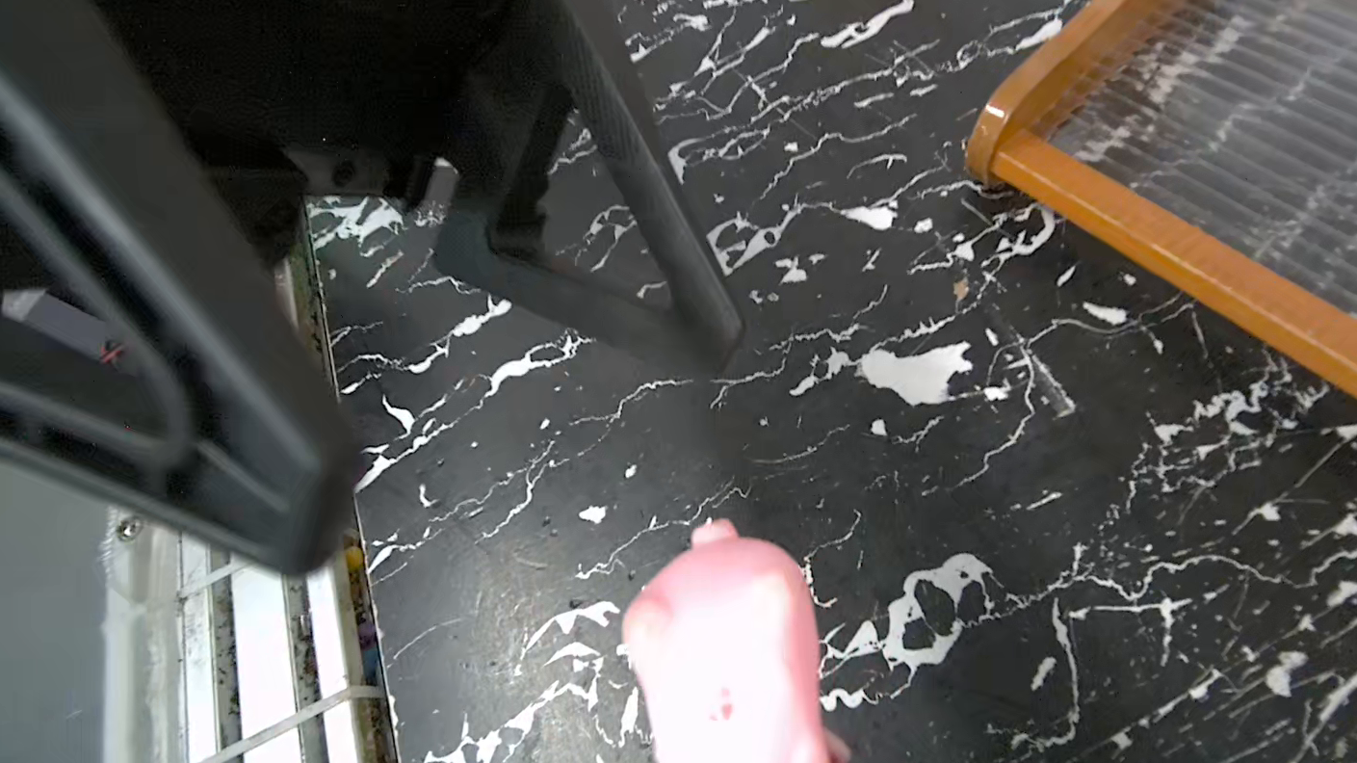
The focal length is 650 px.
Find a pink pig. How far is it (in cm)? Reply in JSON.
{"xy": [721, 639], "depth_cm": 8.3}
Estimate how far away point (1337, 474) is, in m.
0.208
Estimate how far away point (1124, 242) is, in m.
0.233
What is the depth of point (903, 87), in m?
0.306
